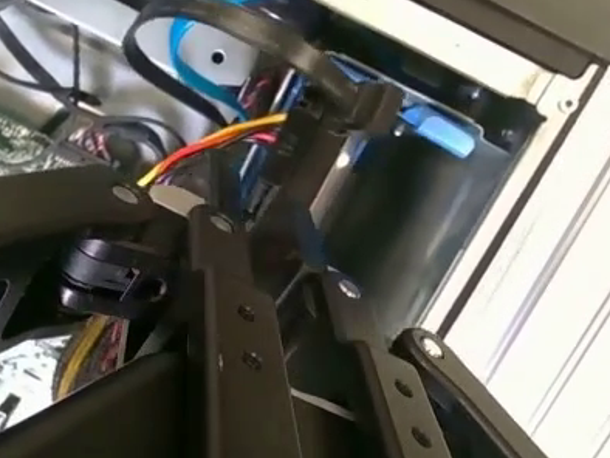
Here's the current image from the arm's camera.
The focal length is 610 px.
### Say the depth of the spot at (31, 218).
around 9.1 cm

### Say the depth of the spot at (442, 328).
around 18.4 cm

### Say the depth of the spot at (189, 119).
around 32.5 cm

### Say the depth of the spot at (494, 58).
around 17.0 cm

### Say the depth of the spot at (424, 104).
around 18.9 cm

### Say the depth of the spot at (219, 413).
around 7.0 cm

